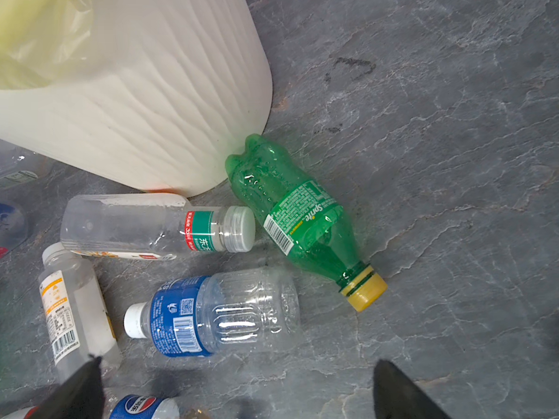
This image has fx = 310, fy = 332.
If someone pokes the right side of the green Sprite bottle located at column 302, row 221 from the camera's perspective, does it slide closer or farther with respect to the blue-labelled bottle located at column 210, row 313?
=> Closer.
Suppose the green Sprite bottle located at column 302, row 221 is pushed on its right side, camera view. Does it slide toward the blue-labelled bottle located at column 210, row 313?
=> Yes.
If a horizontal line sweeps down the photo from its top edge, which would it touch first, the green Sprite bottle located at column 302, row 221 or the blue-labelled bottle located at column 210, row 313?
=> The green Sprite bottle.
